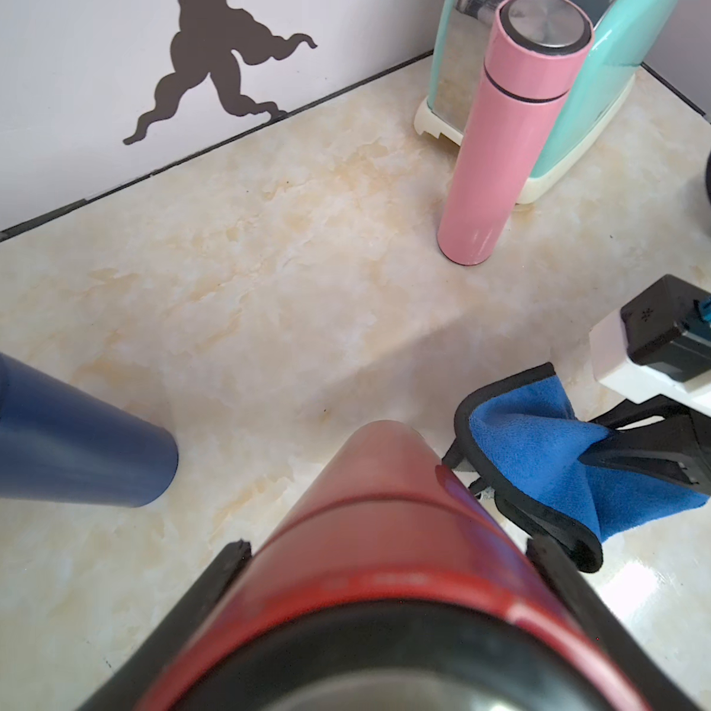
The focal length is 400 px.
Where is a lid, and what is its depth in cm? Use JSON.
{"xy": [545, 25], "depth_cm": 25.1}
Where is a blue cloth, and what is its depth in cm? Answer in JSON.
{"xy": [529, 433], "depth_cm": 25.2}
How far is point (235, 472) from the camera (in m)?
0.35
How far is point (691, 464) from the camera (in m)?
0.22
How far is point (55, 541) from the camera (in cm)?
32.1
